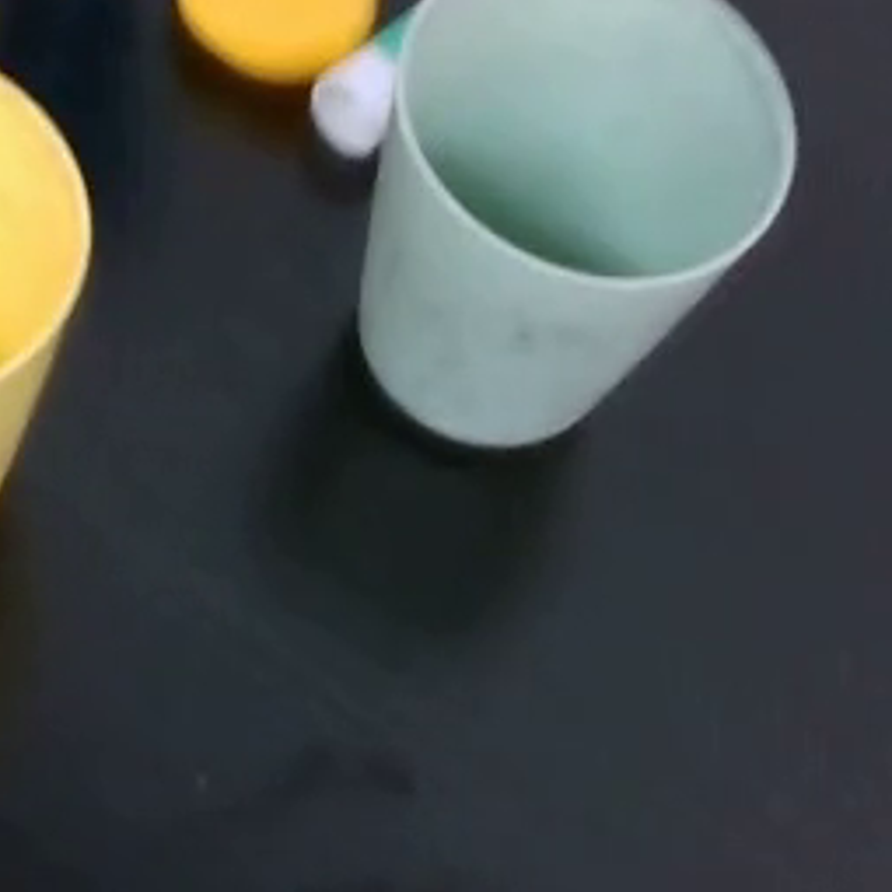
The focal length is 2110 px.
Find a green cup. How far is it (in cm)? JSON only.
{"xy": [585, 155], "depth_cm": 46.7}
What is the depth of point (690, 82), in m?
0.44
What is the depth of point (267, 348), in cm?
48.1
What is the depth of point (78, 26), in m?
0.51
